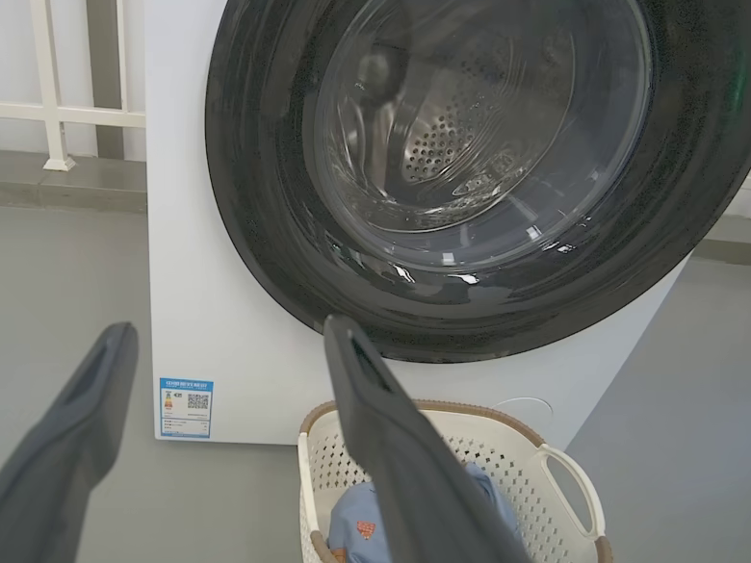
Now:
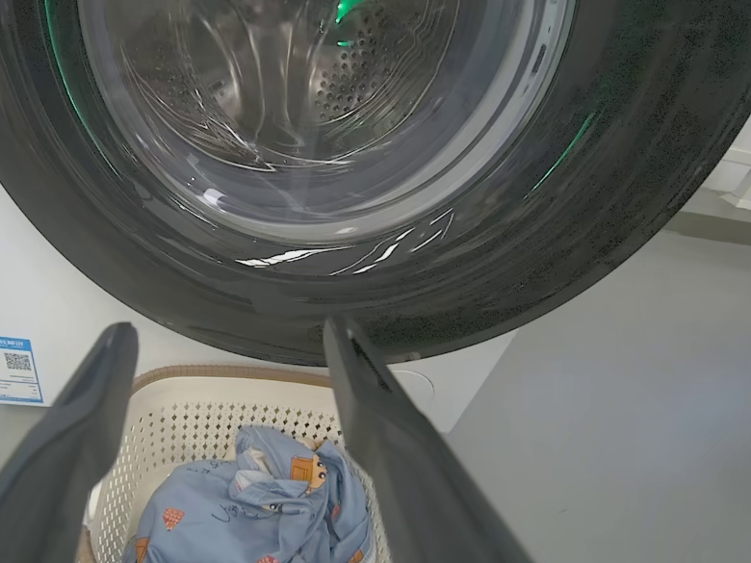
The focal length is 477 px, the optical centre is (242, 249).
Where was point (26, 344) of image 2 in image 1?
[209, 385]
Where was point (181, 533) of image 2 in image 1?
[383, 541]
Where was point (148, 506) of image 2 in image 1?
[335, 522]
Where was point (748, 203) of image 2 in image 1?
out of view
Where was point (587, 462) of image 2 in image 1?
[690, 474]
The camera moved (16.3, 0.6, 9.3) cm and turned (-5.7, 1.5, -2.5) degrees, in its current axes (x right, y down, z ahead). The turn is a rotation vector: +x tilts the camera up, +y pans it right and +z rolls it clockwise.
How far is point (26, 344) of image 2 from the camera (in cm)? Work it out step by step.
In image 1: (209, 385)
Lens distortion: small
With the camera's turn undone = (209, 385) rotated by (5.7, -1.5, 2.5) degrees = (193, 333)
Shift in x = 193 - 26 = 167 px
Pixels from centre = 193 - 242 = -49 px
Depth = (focal length * move right - pixels from centre * move ahead) / shift = (477 * 16.3 - (-49) * 9.3) / 167 = (7775.1 - (-455.7)) / 167 = 8230.8 / 167 = 49.3 cm
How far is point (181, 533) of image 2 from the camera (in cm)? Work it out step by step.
In image 1: (383, 541)
Lens distortion: small
With the camera's turn undone = (383, 541) rotated by (5.7, -1.5, 2.5) degrees = (351, 483)
Shift in x = 351 - 181 = 170 px
Pixels from centre = 351 - 242 = 109 px
Depth = (focal length * move right - pixels from centre * move ahead) / shift = (477 * 16.3 - 109 * 9.3) / 170 = (7775.1 - 1013.7) / 170 = 6761.4 / 170 = 39.8 cm
